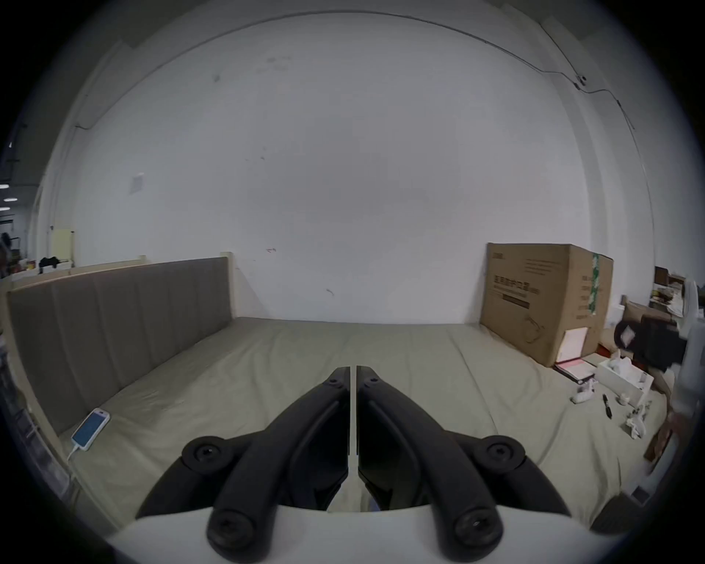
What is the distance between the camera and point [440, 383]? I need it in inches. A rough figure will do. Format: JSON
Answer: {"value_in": 22}
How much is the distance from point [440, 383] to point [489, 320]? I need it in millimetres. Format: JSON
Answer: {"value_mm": 731}
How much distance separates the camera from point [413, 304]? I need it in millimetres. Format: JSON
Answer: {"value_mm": 1133}
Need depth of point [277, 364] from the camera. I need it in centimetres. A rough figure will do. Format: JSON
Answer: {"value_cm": 65}
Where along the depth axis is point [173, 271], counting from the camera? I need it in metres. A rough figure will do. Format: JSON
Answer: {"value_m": 0.61}
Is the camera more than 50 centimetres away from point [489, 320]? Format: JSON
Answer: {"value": true}
